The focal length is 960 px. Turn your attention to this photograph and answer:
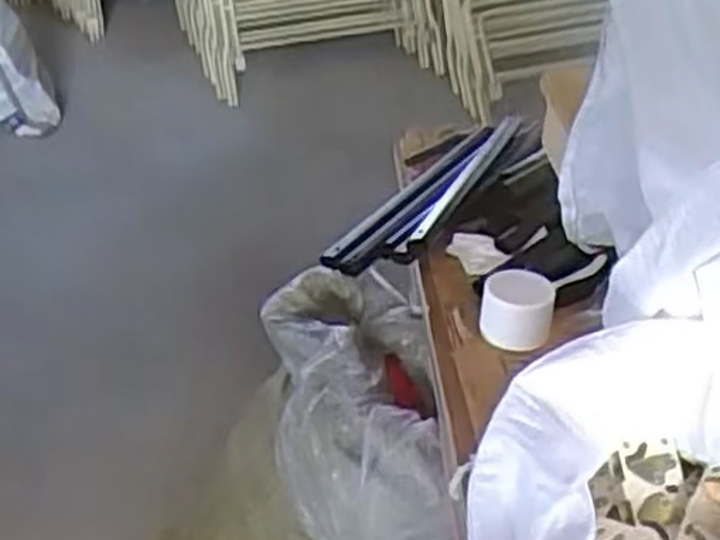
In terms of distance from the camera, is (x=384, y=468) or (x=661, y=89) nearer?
(x=661, y=89)

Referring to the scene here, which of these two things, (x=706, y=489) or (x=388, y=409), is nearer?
(x=706, y=489)

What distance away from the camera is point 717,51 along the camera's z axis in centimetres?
67.2

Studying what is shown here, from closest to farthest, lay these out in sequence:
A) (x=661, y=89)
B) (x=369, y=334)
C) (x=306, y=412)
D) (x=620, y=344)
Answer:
(x=620, y=344)
(x=661, y=89)
(x=306, y=412)
(x=369, y=334)

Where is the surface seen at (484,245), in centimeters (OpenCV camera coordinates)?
(13.3, -2.6, 102.5)

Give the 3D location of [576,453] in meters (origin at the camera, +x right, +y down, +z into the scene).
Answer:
(0.124, 0.105, 0.554)

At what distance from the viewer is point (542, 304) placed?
0.899m

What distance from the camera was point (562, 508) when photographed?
1.755 feet

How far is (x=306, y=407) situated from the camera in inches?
50.14

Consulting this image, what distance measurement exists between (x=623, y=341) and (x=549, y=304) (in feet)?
0.981

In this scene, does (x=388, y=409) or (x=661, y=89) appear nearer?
(x=661, y=89)

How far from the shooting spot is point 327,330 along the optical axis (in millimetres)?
1382

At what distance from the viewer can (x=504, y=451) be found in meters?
0.571

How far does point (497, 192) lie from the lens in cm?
109.6

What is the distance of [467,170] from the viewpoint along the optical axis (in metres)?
1.119

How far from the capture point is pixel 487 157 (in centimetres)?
113.6

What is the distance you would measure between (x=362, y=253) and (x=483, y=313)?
189mm

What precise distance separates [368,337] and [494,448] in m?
0.848

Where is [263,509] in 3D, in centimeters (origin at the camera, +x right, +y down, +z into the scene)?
(-12.9, 32.3, 130.0)

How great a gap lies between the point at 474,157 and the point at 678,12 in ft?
1.502

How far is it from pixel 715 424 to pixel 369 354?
80.7 centimetres

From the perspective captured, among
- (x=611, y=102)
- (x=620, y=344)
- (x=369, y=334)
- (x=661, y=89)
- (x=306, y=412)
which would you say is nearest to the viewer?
(x=620, y=344)

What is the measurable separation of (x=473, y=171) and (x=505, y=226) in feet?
0.309
